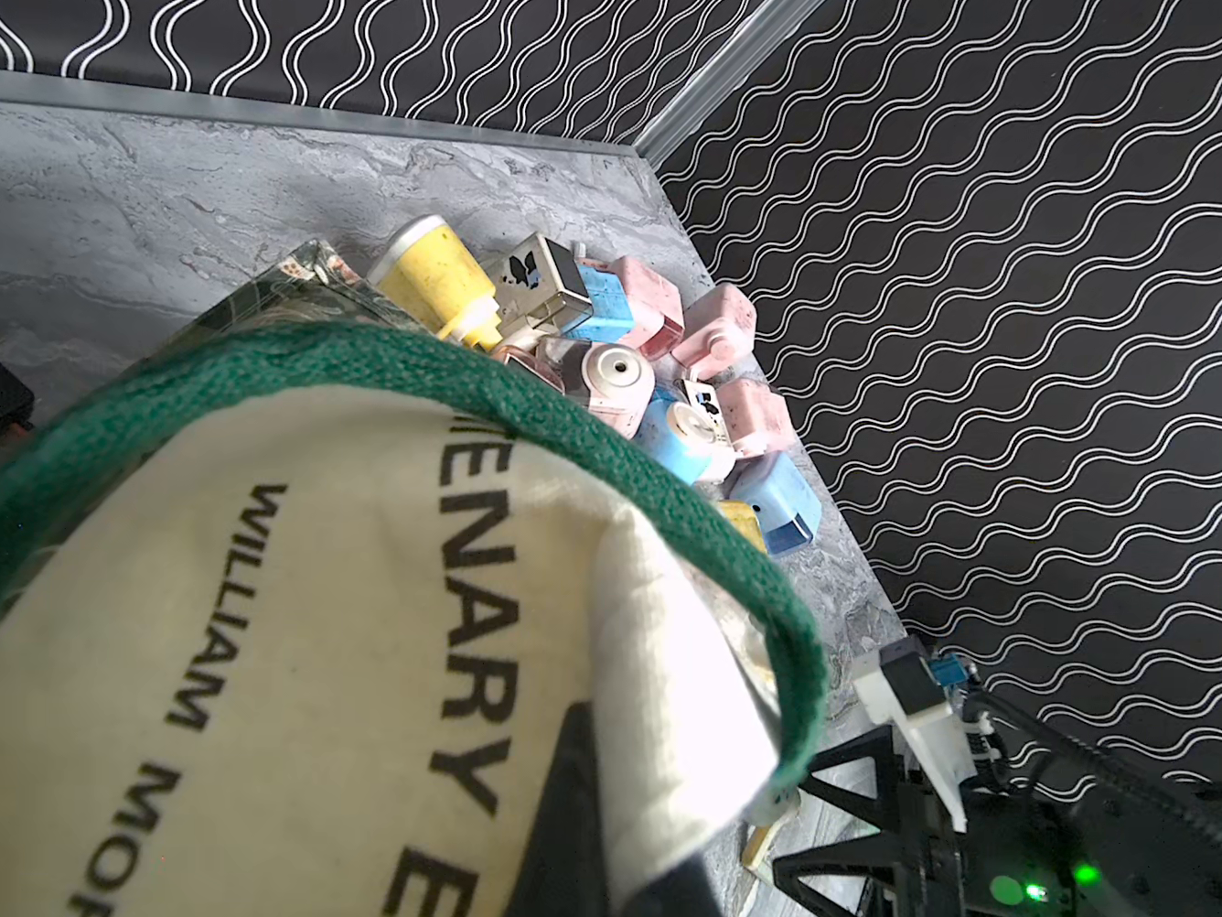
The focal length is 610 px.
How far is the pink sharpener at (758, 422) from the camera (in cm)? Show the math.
Real span ≈ 7.8 cm
Opposite edges: (745, 378), (767, 452)
Span in pixels = sqrt((767 - 745)^2 + (452 - 378)^2) = 77 px
Distance from the camera = focal length * real span / span in pixels = 610 * 7.8 / 77 = 61.8 cm
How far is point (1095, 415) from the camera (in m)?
0.65
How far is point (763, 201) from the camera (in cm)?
82.3
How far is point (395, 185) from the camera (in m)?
0.49
